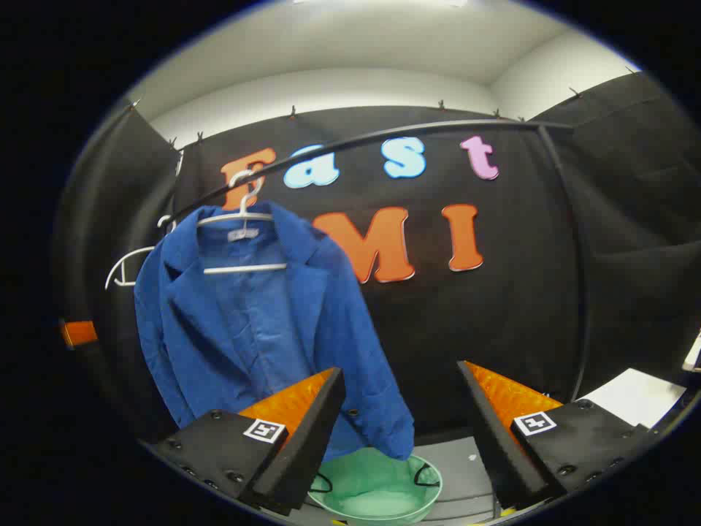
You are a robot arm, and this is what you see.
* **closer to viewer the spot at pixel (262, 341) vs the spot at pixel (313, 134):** spot at pixel (262, 341)
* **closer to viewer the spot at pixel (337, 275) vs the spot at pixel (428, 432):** spot at pixel (337, 275)
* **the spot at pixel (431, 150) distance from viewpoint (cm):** 104.6
